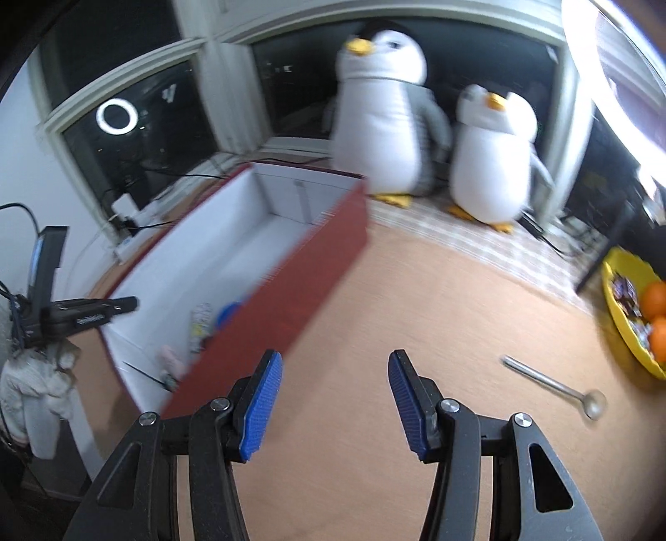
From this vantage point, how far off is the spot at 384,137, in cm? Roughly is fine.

30 cm

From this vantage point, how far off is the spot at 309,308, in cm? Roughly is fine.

26 cm

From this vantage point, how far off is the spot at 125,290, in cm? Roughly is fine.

23 cm

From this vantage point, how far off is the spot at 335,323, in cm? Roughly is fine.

27 cm

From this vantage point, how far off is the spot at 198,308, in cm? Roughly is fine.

29 cm

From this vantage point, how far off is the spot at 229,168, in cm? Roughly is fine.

56 cm

